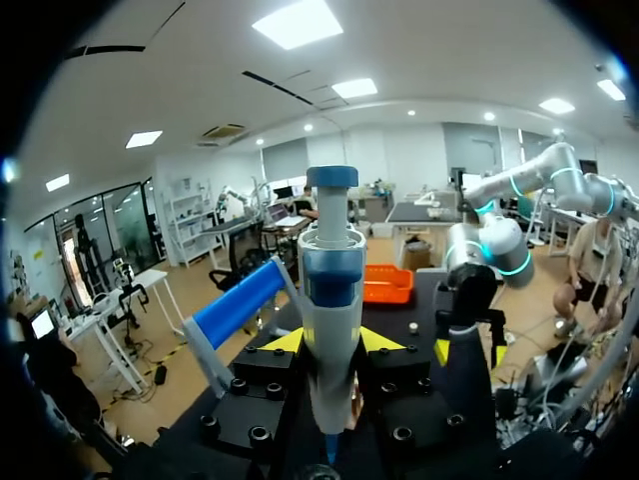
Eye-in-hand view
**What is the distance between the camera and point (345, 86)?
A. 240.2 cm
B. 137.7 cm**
A

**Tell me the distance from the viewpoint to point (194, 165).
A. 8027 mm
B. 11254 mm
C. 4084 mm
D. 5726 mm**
C

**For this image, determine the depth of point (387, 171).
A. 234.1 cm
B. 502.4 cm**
B

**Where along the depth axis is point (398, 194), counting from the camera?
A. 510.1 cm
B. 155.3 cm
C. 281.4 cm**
A

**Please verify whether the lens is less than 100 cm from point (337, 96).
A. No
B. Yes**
A

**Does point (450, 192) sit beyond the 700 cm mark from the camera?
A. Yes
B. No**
B

